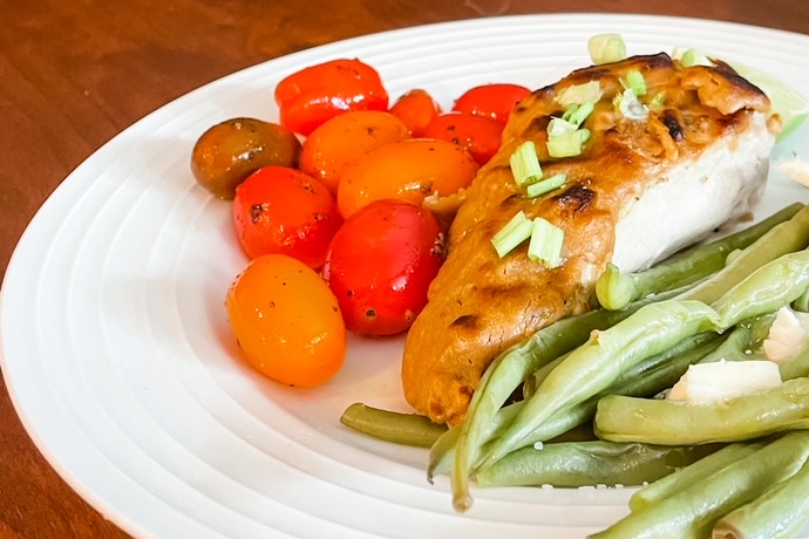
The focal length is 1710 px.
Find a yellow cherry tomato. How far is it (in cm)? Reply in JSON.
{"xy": [406, 175], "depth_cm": 41.4}
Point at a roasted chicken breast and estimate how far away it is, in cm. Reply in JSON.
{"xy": [595, 212], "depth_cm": 36.9}
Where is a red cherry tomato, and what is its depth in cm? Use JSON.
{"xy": [385, 266], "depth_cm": 37.9}
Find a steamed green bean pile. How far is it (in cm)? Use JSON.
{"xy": [781, 427], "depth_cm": 32.6}
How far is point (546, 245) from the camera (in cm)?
35.8
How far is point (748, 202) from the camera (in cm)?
41.8
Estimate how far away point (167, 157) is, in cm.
42.5
